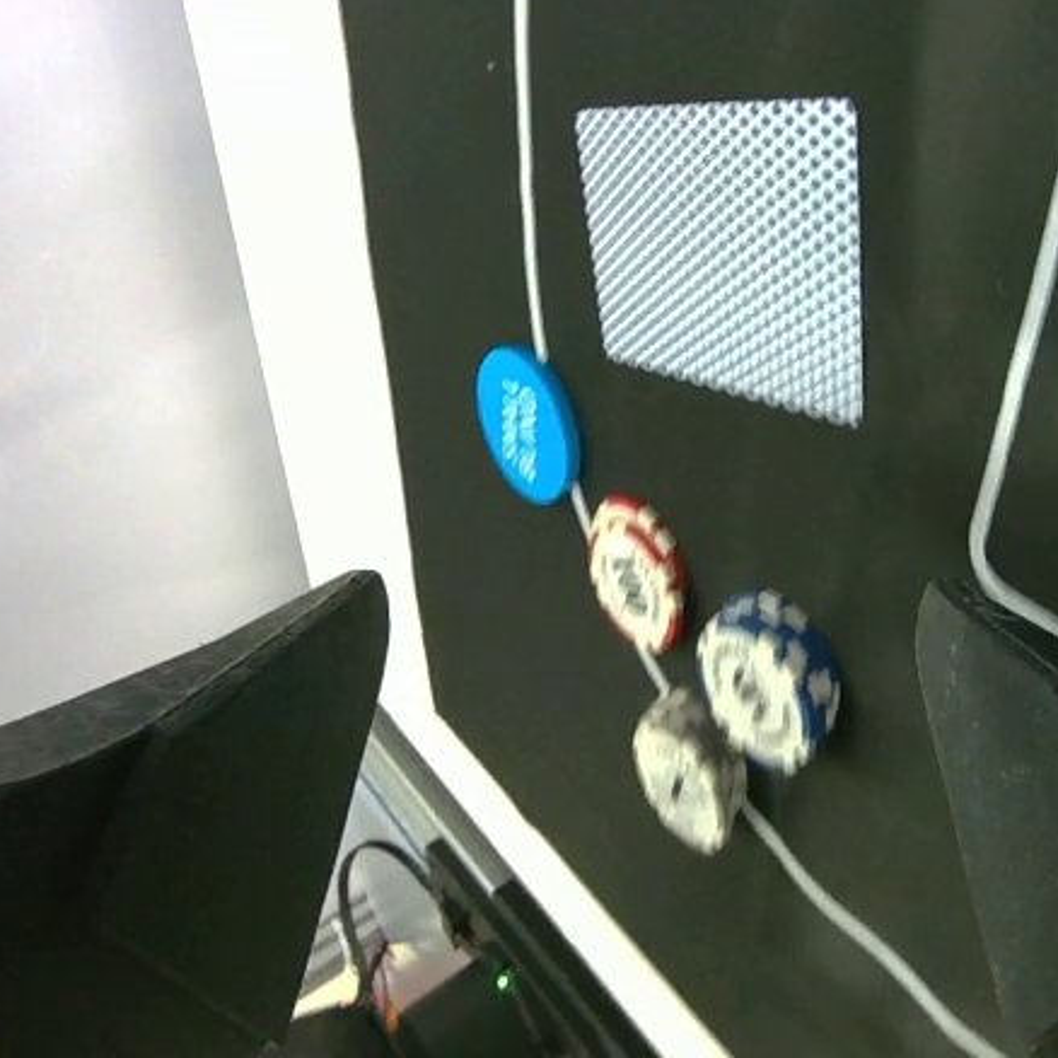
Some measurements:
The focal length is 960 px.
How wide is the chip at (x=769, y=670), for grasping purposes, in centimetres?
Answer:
3.9 cm
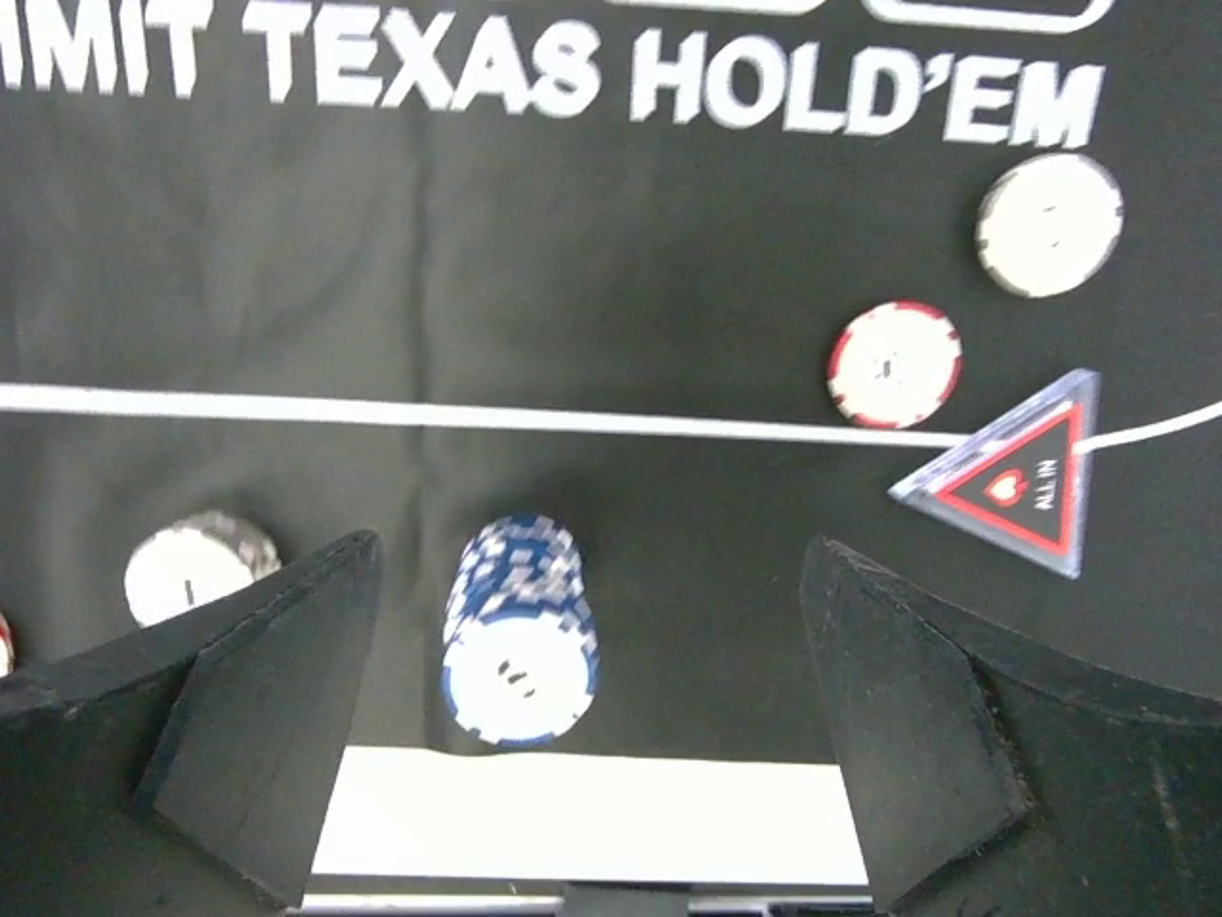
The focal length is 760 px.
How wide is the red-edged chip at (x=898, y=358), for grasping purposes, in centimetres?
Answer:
4.1 cm
